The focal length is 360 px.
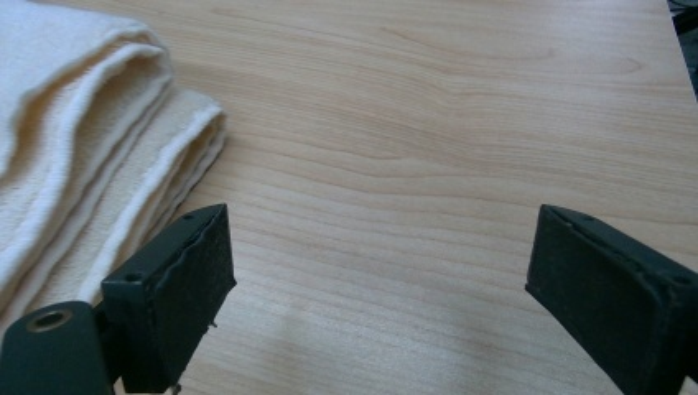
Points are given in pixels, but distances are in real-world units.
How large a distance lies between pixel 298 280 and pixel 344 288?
0.02 metres

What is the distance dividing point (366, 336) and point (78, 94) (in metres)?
0.12

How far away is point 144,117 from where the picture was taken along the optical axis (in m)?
0.14

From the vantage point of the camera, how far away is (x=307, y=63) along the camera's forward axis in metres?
0.20

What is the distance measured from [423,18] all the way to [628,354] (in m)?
0.20

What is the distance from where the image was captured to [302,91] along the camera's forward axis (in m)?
0.19

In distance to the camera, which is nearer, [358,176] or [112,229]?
[112,229]

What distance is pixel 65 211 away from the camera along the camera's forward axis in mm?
113

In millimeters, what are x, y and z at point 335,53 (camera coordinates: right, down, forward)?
(-8, -81, 202)

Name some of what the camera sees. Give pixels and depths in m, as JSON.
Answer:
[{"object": "towel", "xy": [91, 155], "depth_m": 0.119}]

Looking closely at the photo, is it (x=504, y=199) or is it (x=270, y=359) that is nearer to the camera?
(x=270, y=359)

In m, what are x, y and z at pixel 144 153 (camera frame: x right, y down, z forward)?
(-0.076, -0.016, 0.132)

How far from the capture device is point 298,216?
0.15m

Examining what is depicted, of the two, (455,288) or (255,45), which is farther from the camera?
(255,45)

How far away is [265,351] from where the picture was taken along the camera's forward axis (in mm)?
118

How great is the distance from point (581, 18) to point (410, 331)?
207 mm

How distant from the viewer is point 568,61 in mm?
187

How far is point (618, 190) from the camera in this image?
143 mm
